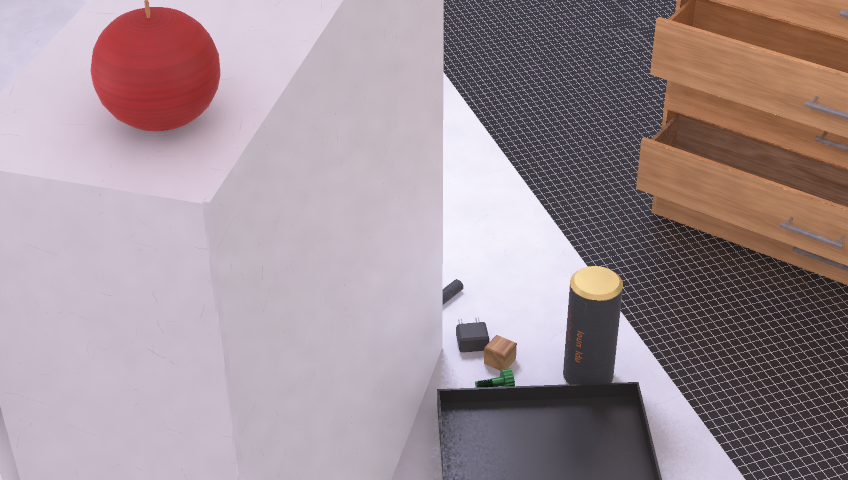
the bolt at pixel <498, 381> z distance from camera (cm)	145
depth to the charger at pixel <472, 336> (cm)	149
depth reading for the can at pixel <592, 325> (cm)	139
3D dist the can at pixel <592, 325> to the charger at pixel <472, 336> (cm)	16
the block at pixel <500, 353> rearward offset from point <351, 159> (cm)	43
